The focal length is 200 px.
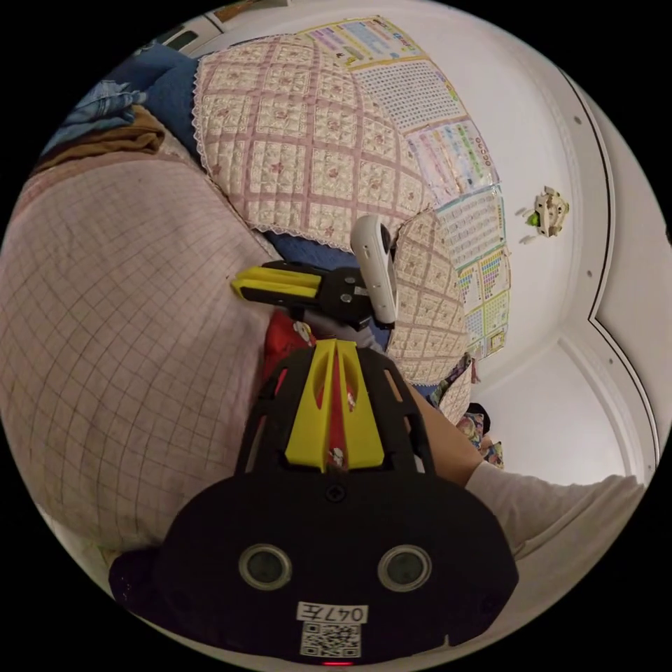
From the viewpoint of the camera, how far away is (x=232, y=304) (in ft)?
0.979

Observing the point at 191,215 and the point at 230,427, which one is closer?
the point at 230,427

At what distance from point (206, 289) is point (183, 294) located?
4.8 cm

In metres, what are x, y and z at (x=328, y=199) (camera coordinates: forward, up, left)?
(0.505, 0.423, 0.027)

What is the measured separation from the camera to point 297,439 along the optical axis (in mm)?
67

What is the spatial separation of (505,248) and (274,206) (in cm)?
176.2

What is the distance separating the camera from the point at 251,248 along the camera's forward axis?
0.445 meters

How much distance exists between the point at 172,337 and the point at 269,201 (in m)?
0.463

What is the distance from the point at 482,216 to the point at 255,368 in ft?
5.450

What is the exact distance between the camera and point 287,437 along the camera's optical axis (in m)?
0.067

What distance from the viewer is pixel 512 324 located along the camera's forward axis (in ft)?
5.802

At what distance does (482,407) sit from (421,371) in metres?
2.077

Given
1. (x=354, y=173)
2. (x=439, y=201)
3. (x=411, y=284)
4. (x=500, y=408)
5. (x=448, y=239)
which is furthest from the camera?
(x=500, y=408)

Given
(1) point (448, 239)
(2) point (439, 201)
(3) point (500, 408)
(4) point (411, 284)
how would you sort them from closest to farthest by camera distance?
(4) point (411, 284) → (2) point (439, 201) → (1) point (448, 239) → (3) point (500, 408)

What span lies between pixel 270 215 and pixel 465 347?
1.490m

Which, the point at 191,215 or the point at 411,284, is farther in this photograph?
the point at 411,284

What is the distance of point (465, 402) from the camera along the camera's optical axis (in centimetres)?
180.3

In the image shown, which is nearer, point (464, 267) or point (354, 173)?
point (354, 173)

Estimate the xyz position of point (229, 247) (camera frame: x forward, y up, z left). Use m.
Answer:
(0.358, 0.200, 0.233)

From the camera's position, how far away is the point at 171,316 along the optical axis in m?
0.189

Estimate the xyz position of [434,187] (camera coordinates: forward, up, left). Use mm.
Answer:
(901, 938, -592)

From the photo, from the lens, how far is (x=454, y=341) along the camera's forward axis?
115.4cm

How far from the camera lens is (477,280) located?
1366 millimetres
